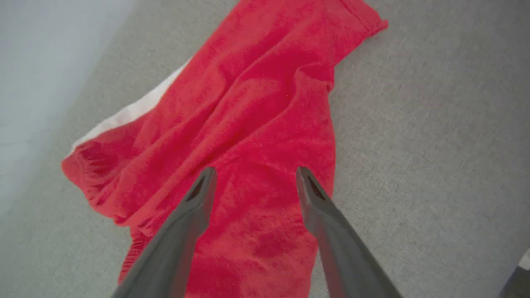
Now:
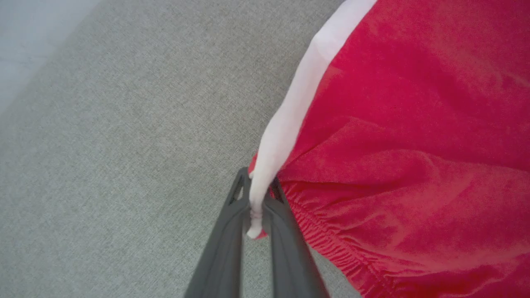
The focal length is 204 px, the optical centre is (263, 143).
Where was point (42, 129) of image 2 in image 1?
[49, 216]
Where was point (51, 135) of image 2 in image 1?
[59, 221]
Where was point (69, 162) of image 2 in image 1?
[78, 242]
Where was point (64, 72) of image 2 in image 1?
[56, 163]
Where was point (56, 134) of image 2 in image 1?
[62, 219]
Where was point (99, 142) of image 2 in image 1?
[98, 222]
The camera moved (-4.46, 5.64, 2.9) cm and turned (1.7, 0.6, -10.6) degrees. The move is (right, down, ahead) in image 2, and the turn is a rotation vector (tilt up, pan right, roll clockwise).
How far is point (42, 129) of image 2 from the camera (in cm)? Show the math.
Same point in image 1: (49, 216)
Lens distortion: too large to triangulate
Estimated depth ≈ 18.4 cm
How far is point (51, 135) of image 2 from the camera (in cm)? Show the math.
Same point in image 1: (59, 221)
Lens distortion: too large to triangulate
Estimated depth ≈ 18.1 cm
